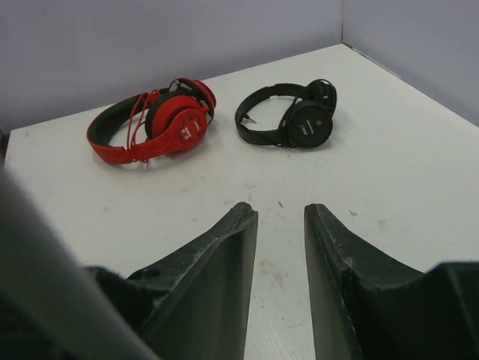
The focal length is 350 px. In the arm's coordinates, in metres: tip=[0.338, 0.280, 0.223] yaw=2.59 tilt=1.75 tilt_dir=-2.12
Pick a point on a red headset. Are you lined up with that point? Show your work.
Red headset: at (151, 126)
Where the gripper would land if it went straight down: below the picture
Offset right in the picture: about -0.192 m
Offset up in the picture: about 0.308 m
Picture right, in the arm's axes = (cos(yaw), sin(yaw)) = (cos(2.59), sin(2.59)) = (-0.852, 0.524)
Picture up, in the arm's axes = (-sin(yaw), cos(yaw)) = (-0.524, -0.852)
Move = offset right * picture right + offset up * picture up = -0.192 * (-0.852, 0.524) + 0.308 * (-0.524, -0.852) = (0.002, -0.363) m
New position = tip + move = (0.338, 0.280) + (0.002, -0.363) = (0.340, -0.083) m
Length of the move = sqrt(0.002^2 + (-0.363)^2) = 0.363 m
Lined up (within 0.02 m)? 0.363 >= 0.02, so no
